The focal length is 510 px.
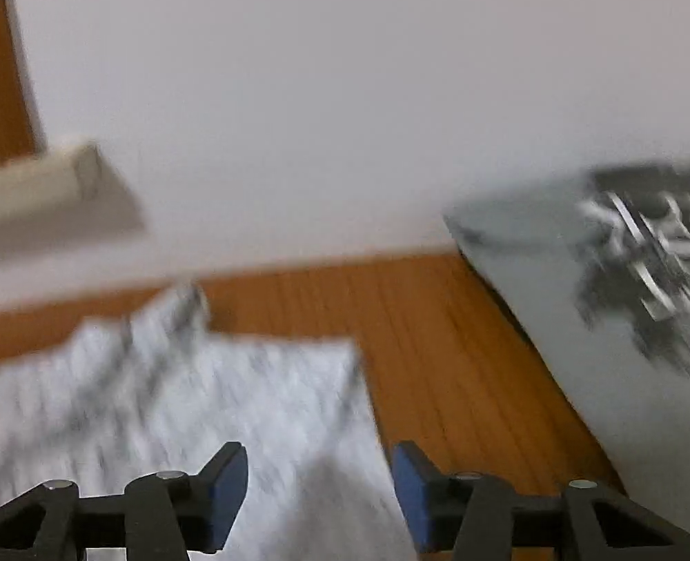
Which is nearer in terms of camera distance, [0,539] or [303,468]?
[0,539]

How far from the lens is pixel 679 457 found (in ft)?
0.501

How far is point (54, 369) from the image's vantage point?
256mm

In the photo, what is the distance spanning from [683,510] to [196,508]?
161 millimetres

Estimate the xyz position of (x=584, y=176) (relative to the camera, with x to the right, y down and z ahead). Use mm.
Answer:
(171, -77, 337)

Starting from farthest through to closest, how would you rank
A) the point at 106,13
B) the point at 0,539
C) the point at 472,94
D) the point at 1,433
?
the point at 472,94 > the point at 106,13 > the point at 1,433 > the point at 0,539

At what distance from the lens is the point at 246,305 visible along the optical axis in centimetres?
33.0

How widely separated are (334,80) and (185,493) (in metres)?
0.285

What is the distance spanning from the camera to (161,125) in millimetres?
311

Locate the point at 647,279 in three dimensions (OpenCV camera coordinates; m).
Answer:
(0.158, -0.004, 0.238)

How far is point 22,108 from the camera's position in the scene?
0.908 ft

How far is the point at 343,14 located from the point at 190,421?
0.253 meters

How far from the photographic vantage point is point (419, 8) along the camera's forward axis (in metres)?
0.299

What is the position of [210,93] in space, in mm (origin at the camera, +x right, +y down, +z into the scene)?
(-84, -121, 307)

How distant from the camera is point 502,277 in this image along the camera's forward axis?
28.6 centimetres

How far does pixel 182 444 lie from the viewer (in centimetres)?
21.0

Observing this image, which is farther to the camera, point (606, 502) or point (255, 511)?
point (255, 511)

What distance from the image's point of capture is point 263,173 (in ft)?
1.110

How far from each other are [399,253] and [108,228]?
21.0cm

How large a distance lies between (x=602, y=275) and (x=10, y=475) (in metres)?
0.314

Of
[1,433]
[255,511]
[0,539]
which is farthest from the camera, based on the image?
[1,433]

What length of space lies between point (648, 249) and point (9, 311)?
1.468 ft
